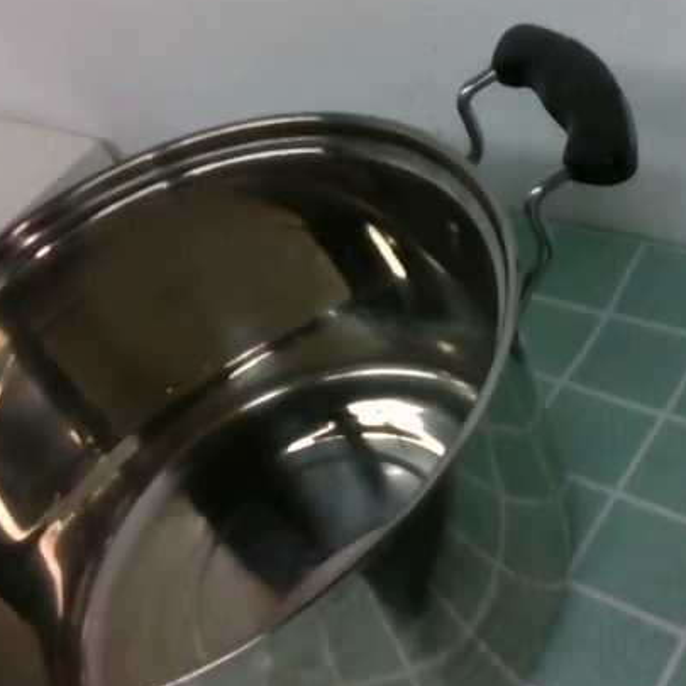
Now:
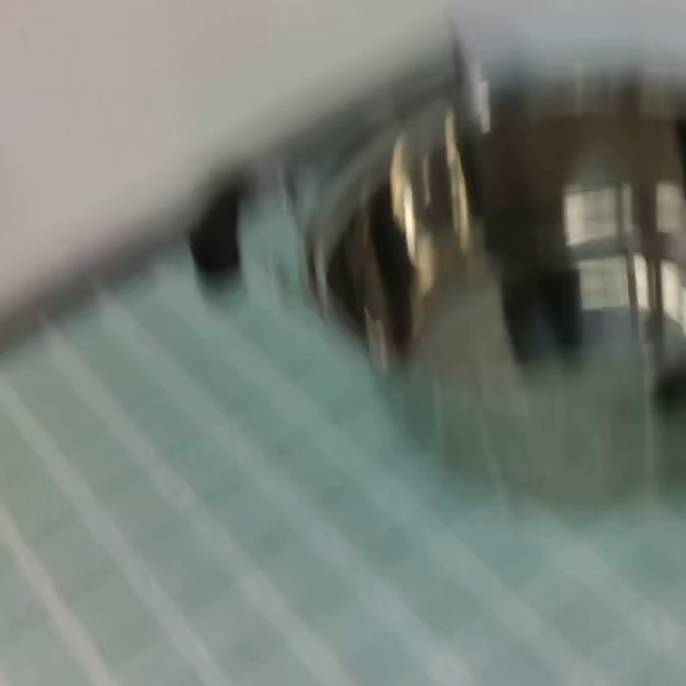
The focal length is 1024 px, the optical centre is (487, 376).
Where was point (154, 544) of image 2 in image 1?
out of view
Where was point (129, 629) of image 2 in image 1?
out of view
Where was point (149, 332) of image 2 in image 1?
out of view
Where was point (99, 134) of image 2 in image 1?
out of view
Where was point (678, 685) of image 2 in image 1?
out of view
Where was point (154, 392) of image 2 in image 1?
out of view
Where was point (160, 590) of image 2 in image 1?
out of view
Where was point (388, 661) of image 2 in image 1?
out of view
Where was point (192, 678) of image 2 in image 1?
out of view
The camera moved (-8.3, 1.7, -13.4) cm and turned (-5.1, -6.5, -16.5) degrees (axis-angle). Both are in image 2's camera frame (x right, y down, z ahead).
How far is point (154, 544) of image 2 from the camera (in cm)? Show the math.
In image 1: out of view, so can't triangulate
Estimated depth ≈ 53.1 cm
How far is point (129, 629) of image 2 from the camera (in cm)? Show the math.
In image 1: out of view, so can't triangulate
Estimated depth ≈ 50.0 cm
